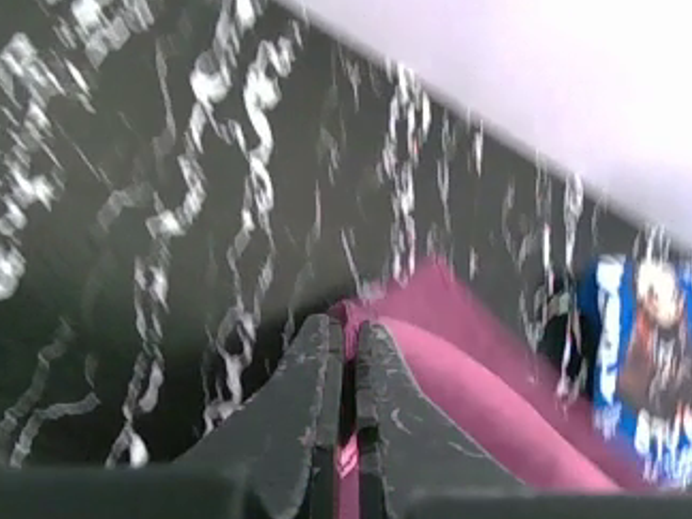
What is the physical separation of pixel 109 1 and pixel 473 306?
1.159 feet

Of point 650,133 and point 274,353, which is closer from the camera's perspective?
point 274,353

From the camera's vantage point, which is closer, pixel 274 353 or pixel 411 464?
pixel 411 464

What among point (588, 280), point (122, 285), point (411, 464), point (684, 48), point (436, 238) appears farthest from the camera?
point (588, 280)

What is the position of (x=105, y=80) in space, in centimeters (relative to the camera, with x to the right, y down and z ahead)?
(-14.5, -10.9, 50.3)

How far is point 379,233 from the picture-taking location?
621 millimetres

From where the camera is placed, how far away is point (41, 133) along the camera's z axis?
1.545ft

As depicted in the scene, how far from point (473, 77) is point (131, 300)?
0.336 metres

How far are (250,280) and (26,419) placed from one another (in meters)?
0.163

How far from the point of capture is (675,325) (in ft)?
2.581

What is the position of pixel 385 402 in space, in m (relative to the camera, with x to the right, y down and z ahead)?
(0.005, 0.017, 0.103)

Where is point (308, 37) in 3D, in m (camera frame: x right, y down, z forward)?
(-0.028, -0.166, 0.615)

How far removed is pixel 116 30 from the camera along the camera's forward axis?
51.4 centimetres

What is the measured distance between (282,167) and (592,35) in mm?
244

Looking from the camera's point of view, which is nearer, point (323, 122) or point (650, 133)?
point (323, 122)

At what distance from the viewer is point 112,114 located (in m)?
0.501

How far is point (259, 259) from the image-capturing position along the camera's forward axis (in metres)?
0.548

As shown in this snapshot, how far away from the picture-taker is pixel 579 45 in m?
0.605

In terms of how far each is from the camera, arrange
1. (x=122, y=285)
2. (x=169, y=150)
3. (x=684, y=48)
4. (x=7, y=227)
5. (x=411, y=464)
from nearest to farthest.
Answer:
(x=411, y=464), (x=7, y=227), (x=122, y=285), (x=169, y=150), (x=684, y=48)

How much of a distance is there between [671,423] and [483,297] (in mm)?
247

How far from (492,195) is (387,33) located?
0.172 metres

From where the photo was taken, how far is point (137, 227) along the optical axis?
1.630 feet

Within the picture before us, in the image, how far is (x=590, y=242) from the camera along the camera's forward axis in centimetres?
79.4
